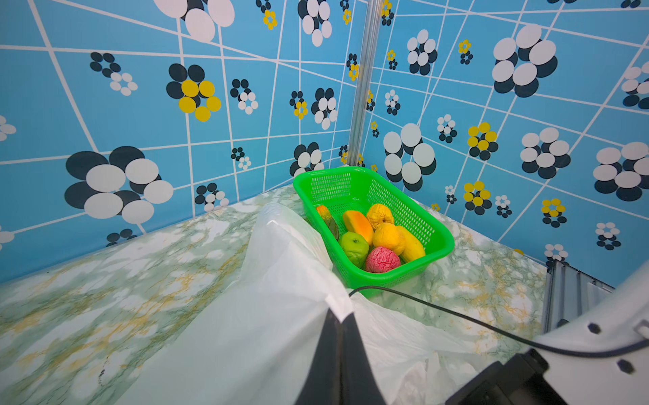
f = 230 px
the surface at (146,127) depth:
47 centimetres
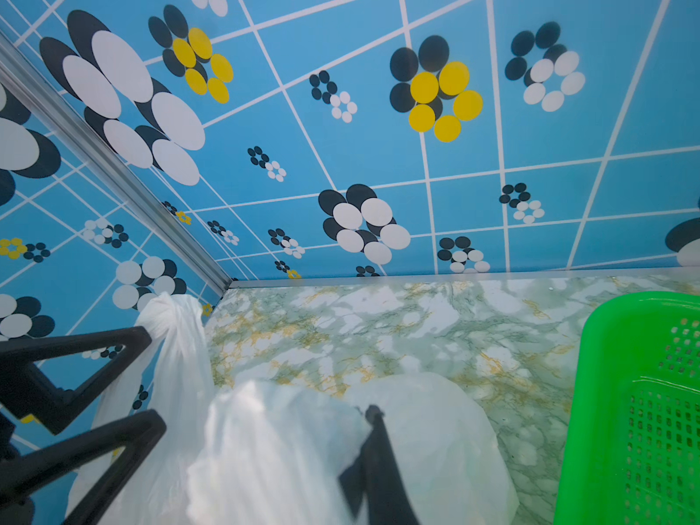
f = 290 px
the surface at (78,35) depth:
43 centimetres
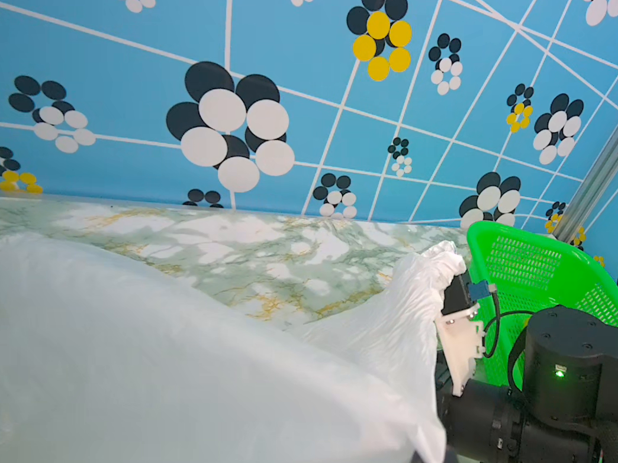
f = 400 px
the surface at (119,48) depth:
54 centimetres
